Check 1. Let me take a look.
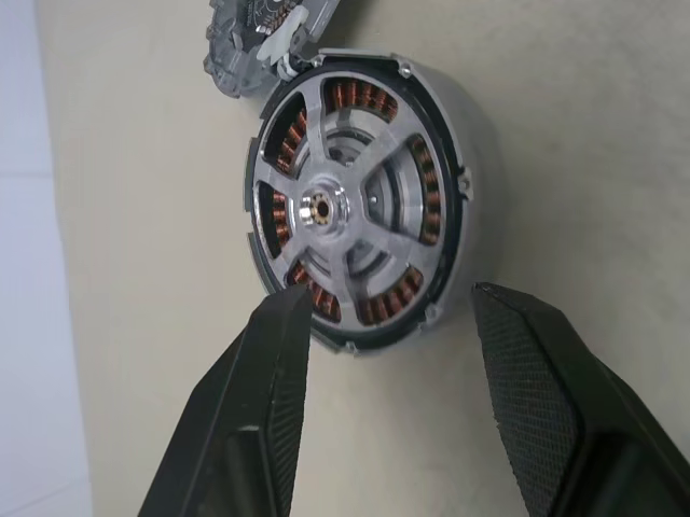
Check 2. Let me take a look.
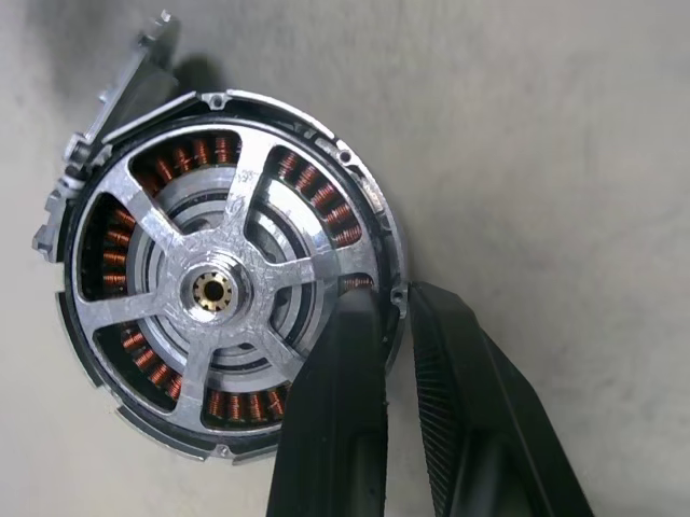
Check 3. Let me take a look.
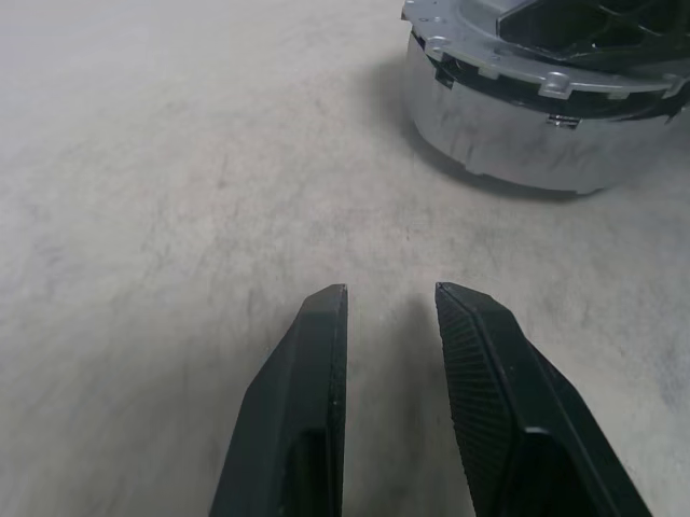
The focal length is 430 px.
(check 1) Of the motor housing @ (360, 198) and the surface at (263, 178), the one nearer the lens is the motor housing @ (360, 198).
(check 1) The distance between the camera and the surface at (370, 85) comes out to 118 mm.
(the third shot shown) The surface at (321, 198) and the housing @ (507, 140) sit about 61 mm from each other.
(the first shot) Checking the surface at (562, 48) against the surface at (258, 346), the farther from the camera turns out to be the surface at (562, 48).
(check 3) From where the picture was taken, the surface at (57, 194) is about 132 mm away.
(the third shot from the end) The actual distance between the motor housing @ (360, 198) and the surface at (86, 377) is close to 576 mm.
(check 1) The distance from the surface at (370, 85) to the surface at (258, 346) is 81 mm.
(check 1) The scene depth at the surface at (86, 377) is 550 mm.
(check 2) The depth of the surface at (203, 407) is 104 mm.
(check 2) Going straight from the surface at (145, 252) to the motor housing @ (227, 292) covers 25 mm.
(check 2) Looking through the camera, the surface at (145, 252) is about 107 mm away.
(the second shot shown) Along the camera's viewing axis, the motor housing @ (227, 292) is 100 mm out.
